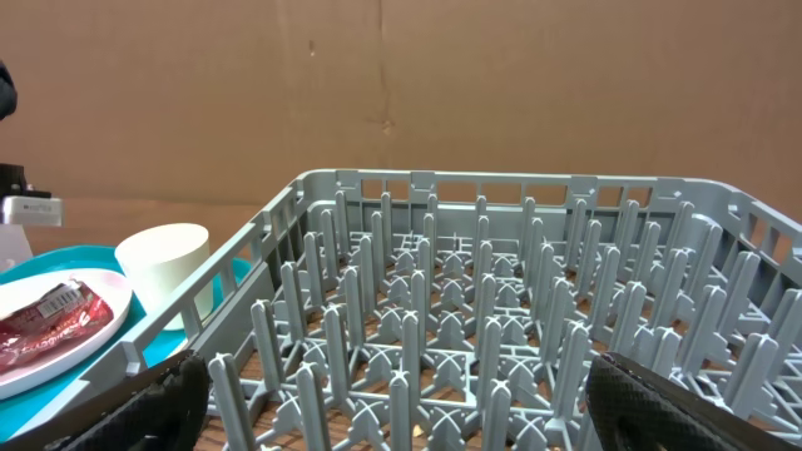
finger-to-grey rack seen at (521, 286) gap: 36.9 centimetres
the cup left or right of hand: Left
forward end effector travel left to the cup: 24.3 centimetres
